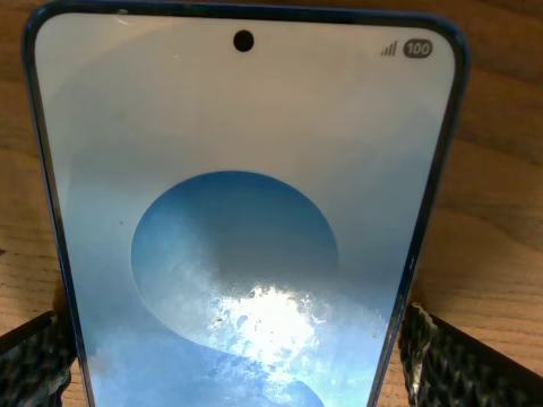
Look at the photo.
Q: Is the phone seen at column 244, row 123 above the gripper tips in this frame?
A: yes
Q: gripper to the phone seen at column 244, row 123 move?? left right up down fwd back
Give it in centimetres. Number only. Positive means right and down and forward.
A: (0.2, -5.6, -0.5)
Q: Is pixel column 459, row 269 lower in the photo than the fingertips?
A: no
